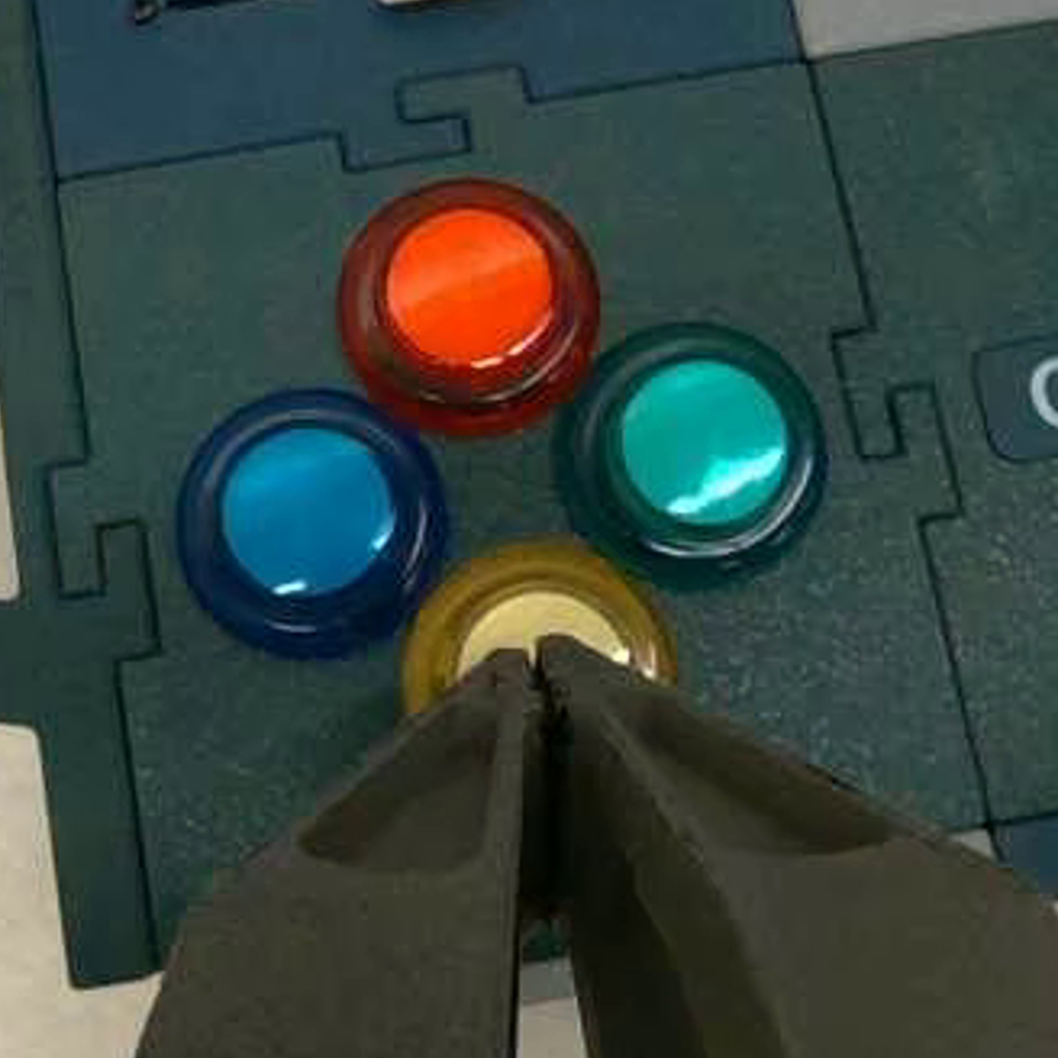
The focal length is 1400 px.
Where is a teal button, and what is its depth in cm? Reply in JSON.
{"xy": [704, 453], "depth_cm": 16.4}
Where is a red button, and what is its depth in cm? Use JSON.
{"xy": [469, 279], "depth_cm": 16.8}
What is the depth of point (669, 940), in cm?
8.9
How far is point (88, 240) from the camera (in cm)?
17.7
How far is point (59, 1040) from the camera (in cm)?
24.1
